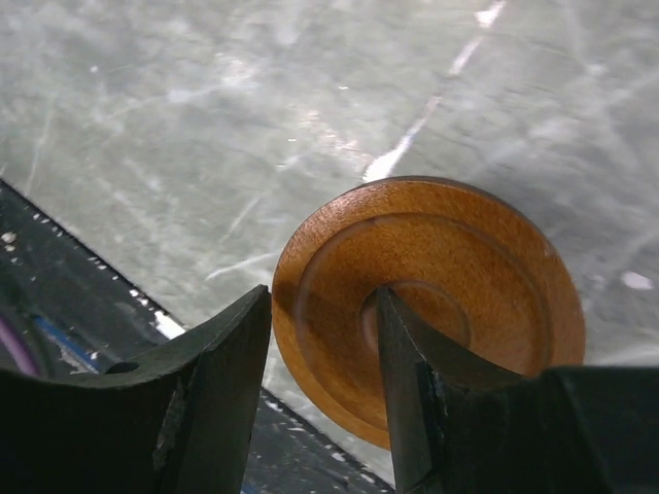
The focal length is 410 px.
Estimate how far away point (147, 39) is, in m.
0.154
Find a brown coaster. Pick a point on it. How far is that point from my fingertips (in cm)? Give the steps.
Where the fingertips would meet: at (322, 295), depth: about 14.9 cm
Brown coaster: at (463, 257), depth: about 13.0 cm
Forward = object depth - fingertip depth = 13.0 - 14.9 = -1.9 cm
Right of the fingertips: about 4.6 cm
Down from the fingertips: about -1.4 cm
Total distance = sqrt(forward^2 + right^2 + down^2) = sqrt((-1.9)^2 + 4.6^2 + (-1.4)^2) = 5.2 cm
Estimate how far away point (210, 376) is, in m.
0.082
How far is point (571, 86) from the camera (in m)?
0.115
